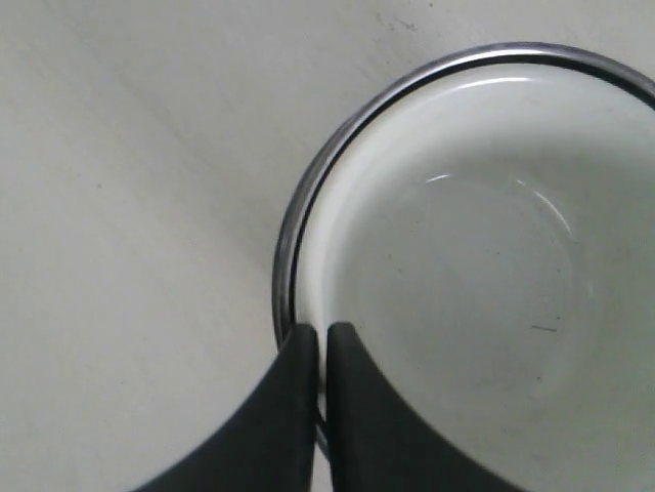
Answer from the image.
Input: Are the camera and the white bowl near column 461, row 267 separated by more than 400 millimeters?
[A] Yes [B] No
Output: B
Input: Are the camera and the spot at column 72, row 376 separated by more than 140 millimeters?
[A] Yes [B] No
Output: A
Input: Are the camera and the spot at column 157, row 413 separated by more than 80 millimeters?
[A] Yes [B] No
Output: A
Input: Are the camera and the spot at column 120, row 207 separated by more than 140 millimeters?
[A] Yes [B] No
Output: A
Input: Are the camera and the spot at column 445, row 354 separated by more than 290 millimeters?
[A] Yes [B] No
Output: B
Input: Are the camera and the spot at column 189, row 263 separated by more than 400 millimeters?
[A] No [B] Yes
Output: A
